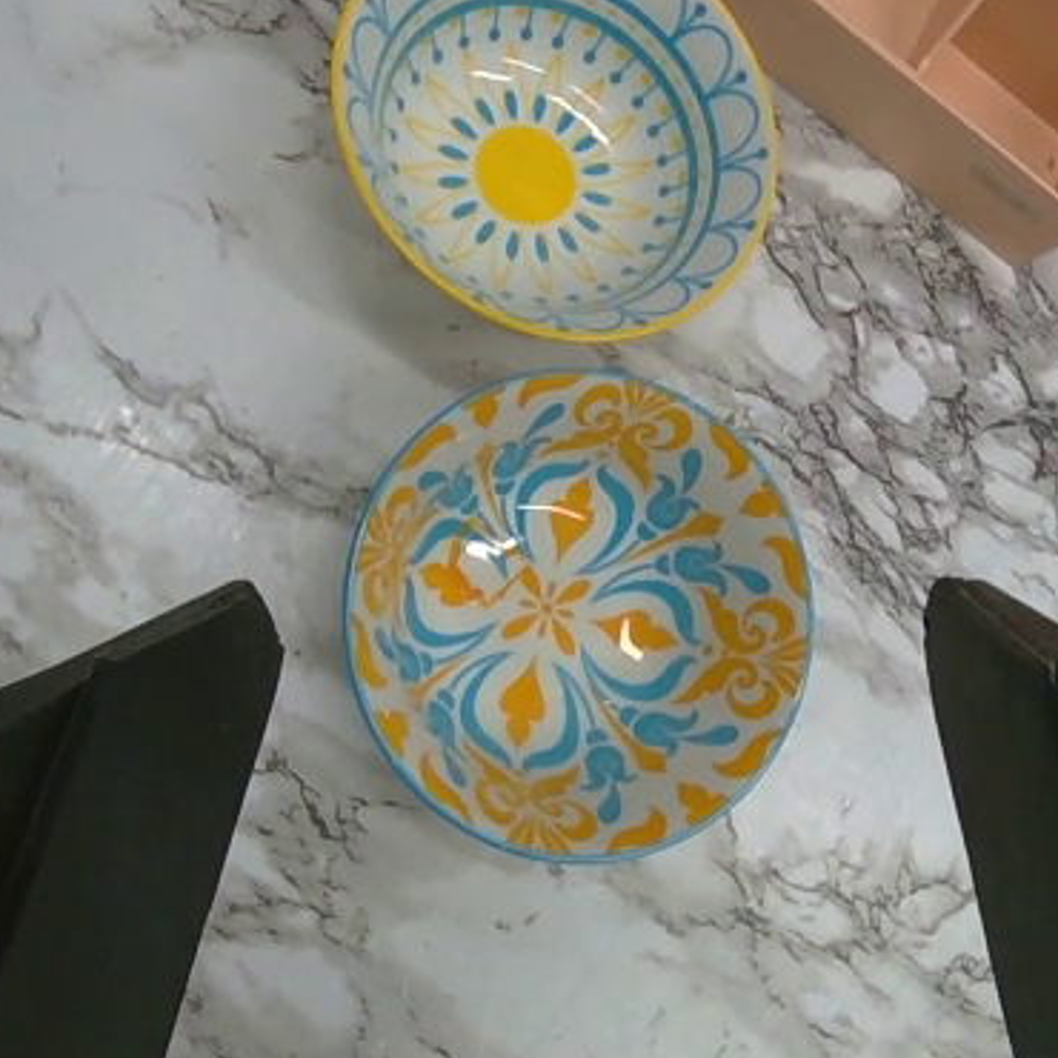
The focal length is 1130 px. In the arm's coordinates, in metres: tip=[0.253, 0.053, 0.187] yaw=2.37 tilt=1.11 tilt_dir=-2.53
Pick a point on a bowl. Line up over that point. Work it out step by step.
Bowl: at (550, 98)
Going straight down, the gripper lands at: (409, 648)
Error right in the image ≈ 0.037 m
Error up in the image ≈ 0.164 m
Image right, in the arm's axes = (cos(yaw), sin(yaw)) = (cos(2.37), sin(2.37)) = (-0.717, 0.697)
Image up, in the arm's axes = (-sin(yaw), cos(yaw)) = (-0.697, -0.717)
Move = error right × image right + error up × image up = 0.037 × (-0.717, 0.697) + 0.164 × (-0.697, -0.717) = (-0.141, -0.092) m
New position = tip + move = (0.253, 0.053) + (-0.141, -0.092) = (0.112, -0.039) m
Length of the move = √((-0.141)² + (-0.092)²) = 0.168 m
Lined up to begin with (within 0.02 m)? 0.168 ≥ 0.02, so no
